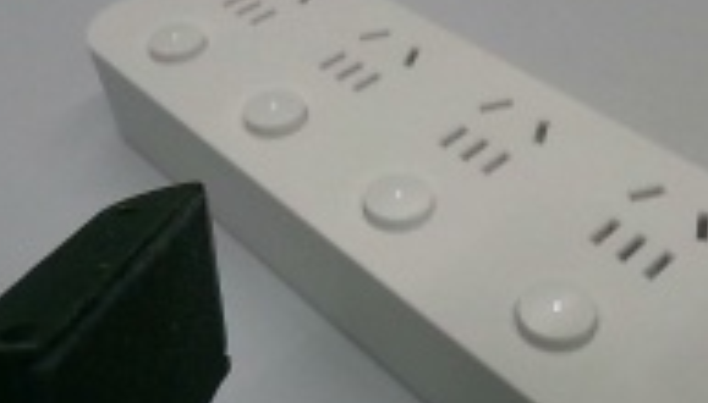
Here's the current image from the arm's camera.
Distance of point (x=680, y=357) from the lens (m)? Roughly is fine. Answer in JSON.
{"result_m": 0.13}
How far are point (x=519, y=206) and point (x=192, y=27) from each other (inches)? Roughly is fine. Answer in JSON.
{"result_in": 4}
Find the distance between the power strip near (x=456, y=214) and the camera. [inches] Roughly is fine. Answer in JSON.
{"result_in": 6}
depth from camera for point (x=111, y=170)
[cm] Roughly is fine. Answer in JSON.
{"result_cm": 23}
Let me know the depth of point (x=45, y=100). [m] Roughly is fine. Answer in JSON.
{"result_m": 0.26}
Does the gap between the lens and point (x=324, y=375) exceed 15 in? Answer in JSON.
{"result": false}
